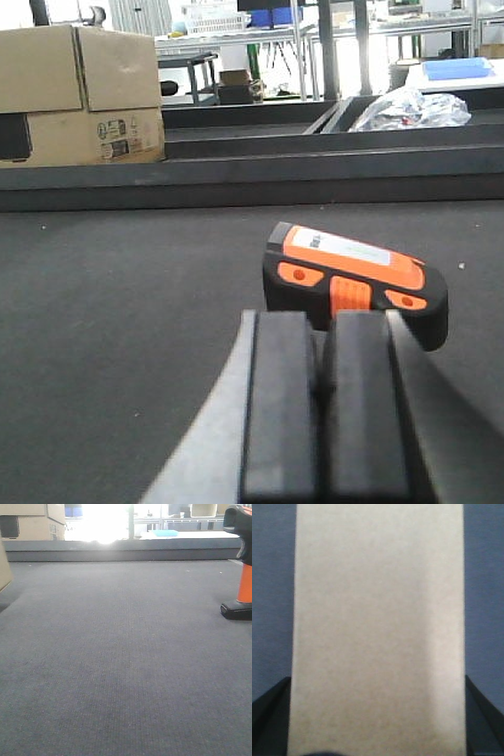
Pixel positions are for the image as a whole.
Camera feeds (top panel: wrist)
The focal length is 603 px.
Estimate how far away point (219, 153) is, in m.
1.216
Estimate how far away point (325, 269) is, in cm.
31.6
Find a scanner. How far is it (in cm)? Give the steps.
Position in the image: (357, 278)
Endpoints: (261, 266), (448, 311)
Apparent span = sqrt((448 - 261)^2 + (311 - 266)^2) = 192 px
Real span: about 10.2 cm
Depth = focal length * real span / apparent span = 603 * 10.2 / 192 = 32.0 cm
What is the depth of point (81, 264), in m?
0.781
